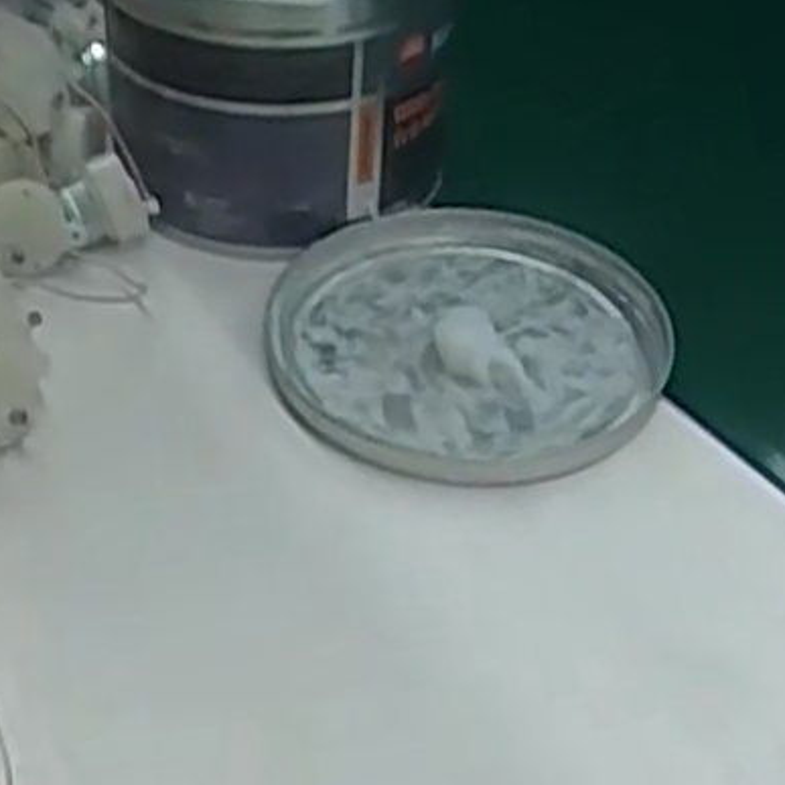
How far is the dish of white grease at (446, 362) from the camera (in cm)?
47.6
